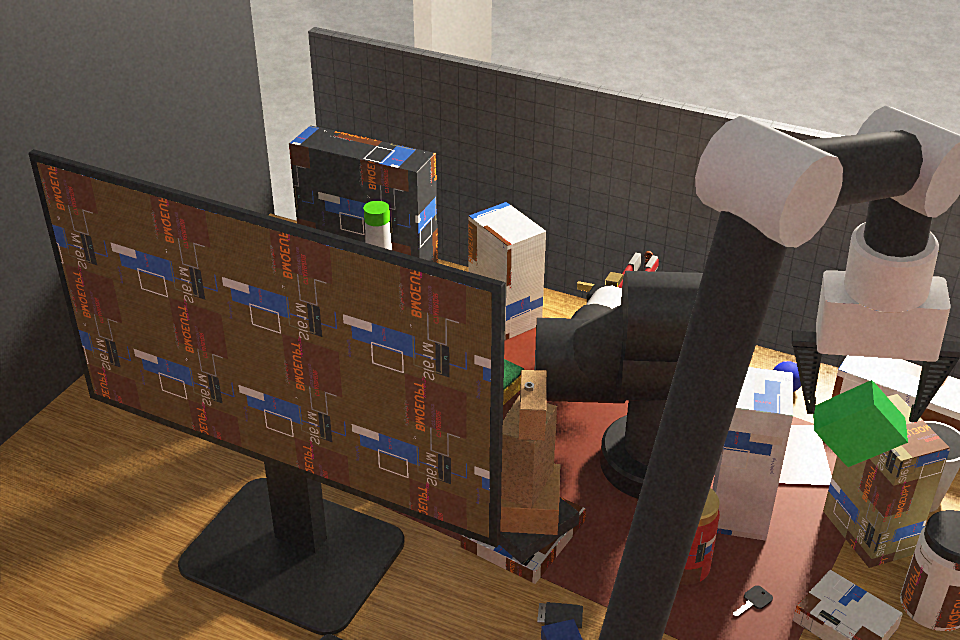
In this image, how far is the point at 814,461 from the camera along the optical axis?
4.880ft

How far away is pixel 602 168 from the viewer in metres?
1.85

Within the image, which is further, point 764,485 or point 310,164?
point 310,164

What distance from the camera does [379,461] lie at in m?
1.20

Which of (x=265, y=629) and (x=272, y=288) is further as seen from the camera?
(x=265, y=629)

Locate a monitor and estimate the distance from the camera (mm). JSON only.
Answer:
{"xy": [287, 378], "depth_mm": 1189}

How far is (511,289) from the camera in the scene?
1.64 m

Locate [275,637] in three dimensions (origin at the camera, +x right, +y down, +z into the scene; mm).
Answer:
(-219, 340, 1273)

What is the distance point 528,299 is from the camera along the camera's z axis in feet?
5.48

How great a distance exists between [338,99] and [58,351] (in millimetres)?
681

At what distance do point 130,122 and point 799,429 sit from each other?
3.163ft

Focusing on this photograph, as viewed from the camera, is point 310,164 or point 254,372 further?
point 310,164

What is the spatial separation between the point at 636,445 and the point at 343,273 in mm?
511

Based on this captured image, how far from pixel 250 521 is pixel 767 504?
597mm

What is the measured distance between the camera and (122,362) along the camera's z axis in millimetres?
1301

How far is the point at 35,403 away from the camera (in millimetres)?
1550

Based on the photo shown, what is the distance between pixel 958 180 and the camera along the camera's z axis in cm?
85.9

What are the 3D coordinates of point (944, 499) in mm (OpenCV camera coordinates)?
(563, 217, 1441)
